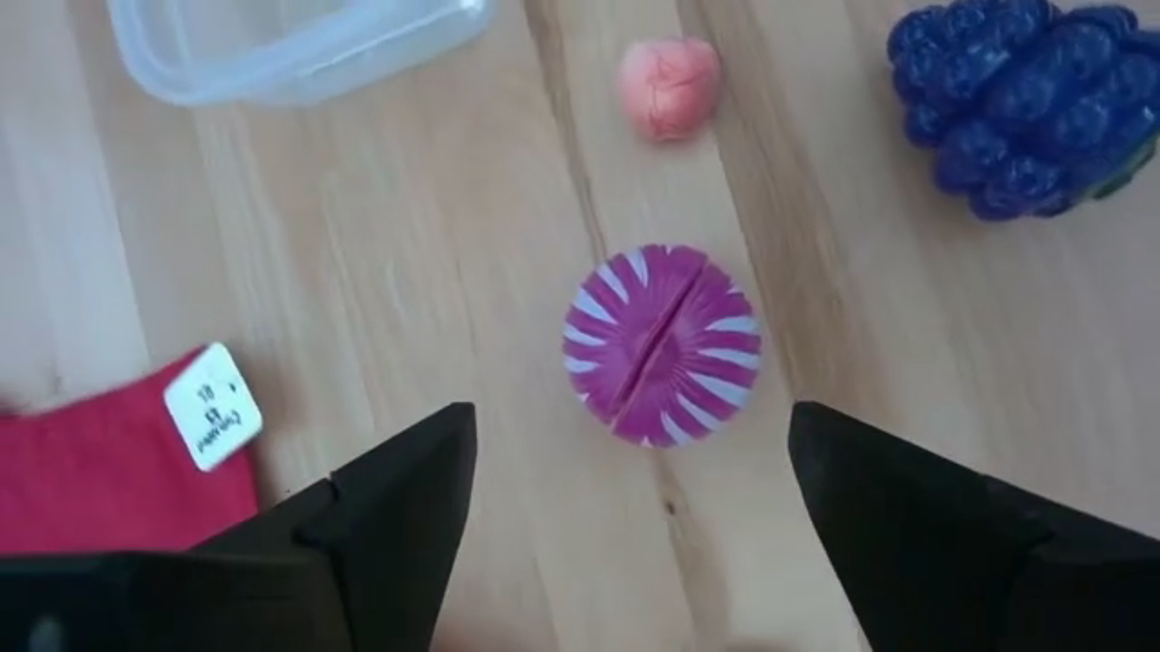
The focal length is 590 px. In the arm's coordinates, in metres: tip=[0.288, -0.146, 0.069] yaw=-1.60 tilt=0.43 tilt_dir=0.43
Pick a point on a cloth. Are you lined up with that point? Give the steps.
Cloth: at (106, 489)
Where the gripper would land: (657, 412)
Error right in the image ≈ -0.222 m
Error up in the image ≈ -0.037 m
Image right, in the arm's axes = (cos(yaw), sin(yaw)) = (cos(-1.60), sin(-1.60)) = (-0.029, -1.000)
Image up, in the arm's axes = (-sin(yaw), cos(yaw)) = (1.000, -0.029)
Move = error right · image right + error up · image up = -0.222 · (-0.029, -1.000) + (-0.037) · (1.000, -0.029) = (-0.031, 0.223) m
Target = tip + move = (0.288, -0.146) + (-0.031, 0.223) = (0.257, 0.077) m
Length of the move = √((-0.031)² + 0.223²) = 0.225 m
Lined up (within 0.02 m)? 0.225 ≥ 0.02, so no
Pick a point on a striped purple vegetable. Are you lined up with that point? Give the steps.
Striped purple vegetable: at (662, 335)
Where the gripper would land: (657, 412)
Error right in the image ≈ 0.001 m
Error up in the image ≈ 0.020 m
Image right, in the arm's axes = (cos(yaw), sin(yaw)) = (cos(-1.60), sin(-1.60)) = (-0.029, -1.000)
Image up, in the arm's axes = (-sin(yaw), cos(yaw)) = (1.000, -0.029)
Move = error right · image right + error up · image up = 0.001 · (-0.029, -1.000) + 0.020 · (1.000, -0.029) = (0.020, -0.002) m
Target = tip + move = (0.288, -0.146) + (0.020, -0.002) = (0.308, -0.148) m
Length of the move = √(0.020² + (-0.002)²) = 0.02010 m
Lined up (within 0.02 m)? 0.02010 ≥ 0.02, so no
